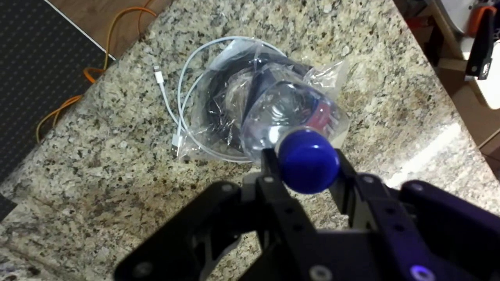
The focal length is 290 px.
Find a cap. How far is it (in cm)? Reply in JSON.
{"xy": [308, 156], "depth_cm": 14.4}
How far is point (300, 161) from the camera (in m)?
0.14
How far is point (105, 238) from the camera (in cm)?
38.4
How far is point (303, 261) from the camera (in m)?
0.07
